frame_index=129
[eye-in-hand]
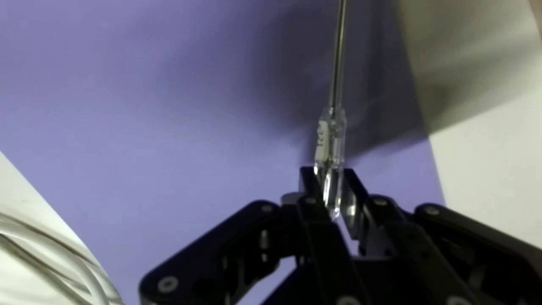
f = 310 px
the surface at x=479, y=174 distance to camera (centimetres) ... 19
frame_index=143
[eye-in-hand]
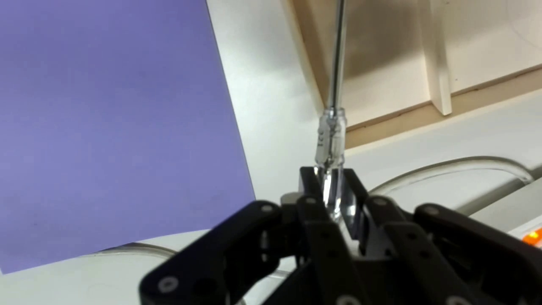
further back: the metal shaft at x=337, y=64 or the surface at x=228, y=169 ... surface at x=228, y=169
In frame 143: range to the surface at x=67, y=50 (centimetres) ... 23
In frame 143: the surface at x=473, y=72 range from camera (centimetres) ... 23
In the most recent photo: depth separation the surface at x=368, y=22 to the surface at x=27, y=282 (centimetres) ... 13
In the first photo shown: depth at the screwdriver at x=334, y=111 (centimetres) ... 17
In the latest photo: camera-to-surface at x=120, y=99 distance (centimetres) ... 25
